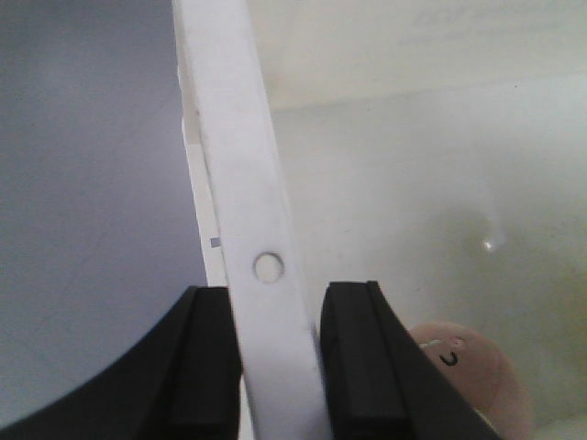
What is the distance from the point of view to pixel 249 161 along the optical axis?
0.319 ft

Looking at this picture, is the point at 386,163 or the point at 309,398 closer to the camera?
the point at 309,398

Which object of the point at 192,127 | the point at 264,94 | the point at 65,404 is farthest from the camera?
the point at 192,127

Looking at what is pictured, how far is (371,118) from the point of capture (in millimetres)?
354

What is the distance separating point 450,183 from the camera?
1.162 feet

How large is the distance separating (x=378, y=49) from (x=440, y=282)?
0.170m

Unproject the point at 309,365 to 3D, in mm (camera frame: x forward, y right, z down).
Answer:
(86, 5, 31)

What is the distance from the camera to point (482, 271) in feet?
1.105

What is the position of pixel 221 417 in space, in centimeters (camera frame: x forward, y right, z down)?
(7.2, -1.0, 3.5)

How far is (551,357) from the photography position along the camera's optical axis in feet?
1.056

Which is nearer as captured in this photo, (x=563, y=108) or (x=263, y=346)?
(x=263, y=346)

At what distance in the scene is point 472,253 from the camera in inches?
13.39

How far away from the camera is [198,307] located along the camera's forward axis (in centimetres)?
9.8

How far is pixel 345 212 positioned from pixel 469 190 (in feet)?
0.338

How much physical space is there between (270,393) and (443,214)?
11.44 inches

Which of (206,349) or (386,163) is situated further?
(386,163)

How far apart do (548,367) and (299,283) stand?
0.310m

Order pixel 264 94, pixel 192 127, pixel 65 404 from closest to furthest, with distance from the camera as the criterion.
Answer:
pixel 65 404 < pixel 264 94 < pixel 192 127

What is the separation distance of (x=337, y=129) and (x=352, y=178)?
0.131 ft

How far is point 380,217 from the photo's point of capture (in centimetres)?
33.6

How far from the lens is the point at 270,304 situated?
0.088 metres

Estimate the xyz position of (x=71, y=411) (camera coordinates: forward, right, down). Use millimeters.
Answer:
(66, -30, 31)

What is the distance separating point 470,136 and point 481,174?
0.106ft
